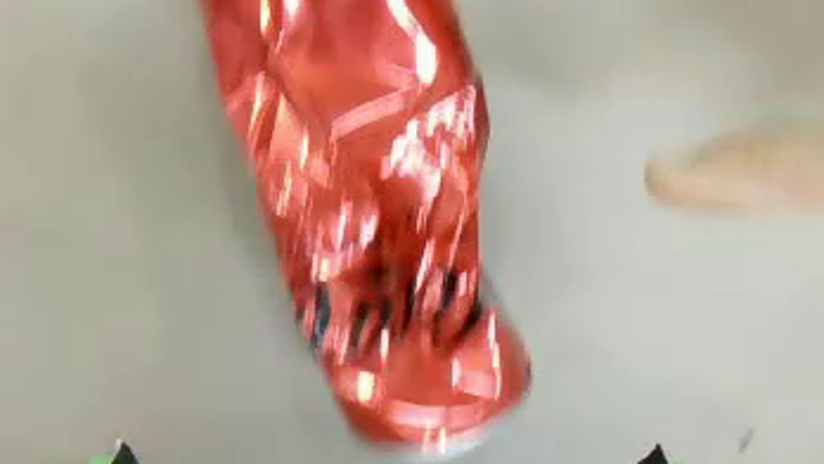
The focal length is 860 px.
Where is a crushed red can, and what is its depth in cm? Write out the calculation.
Pixel: (344, 69)
Opposite edges: (264, 209), (485, 131)
Size in the image = √((485 - 264)² + (209 - 131)²) = 234 px
Physical size ≈ 5.2 cm
Distance = focal length × physical size / size in the image = 860 × 5.2 / 234 = 19.1 cm
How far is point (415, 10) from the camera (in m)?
0.17
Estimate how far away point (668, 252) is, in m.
0.25
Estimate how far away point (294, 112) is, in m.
0.18
